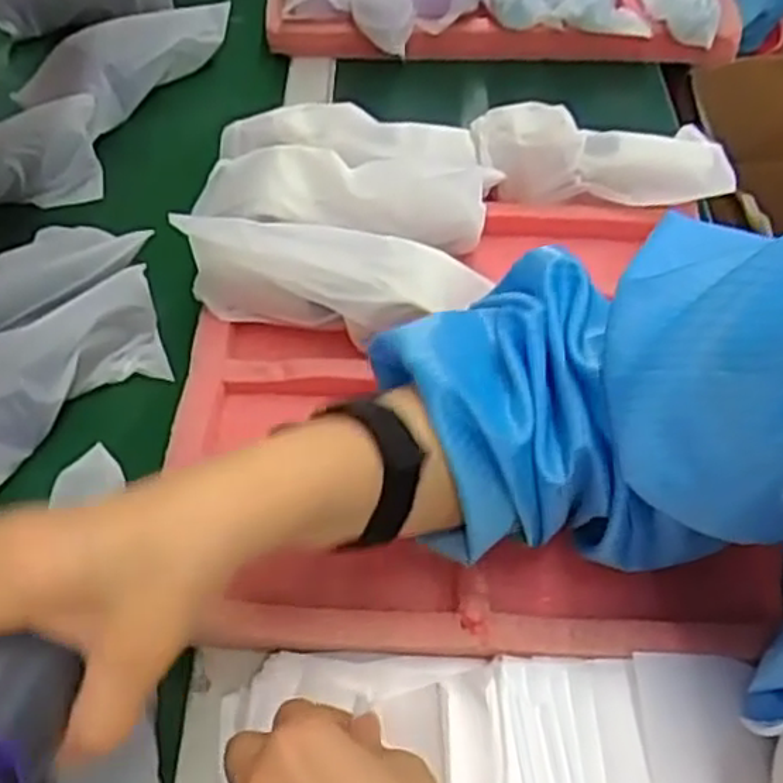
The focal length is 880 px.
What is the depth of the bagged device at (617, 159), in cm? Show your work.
Opposite edges: (476, 150), (729, 160)
Actual size ≈ 17.8 cm
Apparent size = √((729 - 476)² + (160 - 150)²) = 253 px
Depth = focal length × actual size / apparent size = 880 × 17.8 / 253 = 61.9 cm
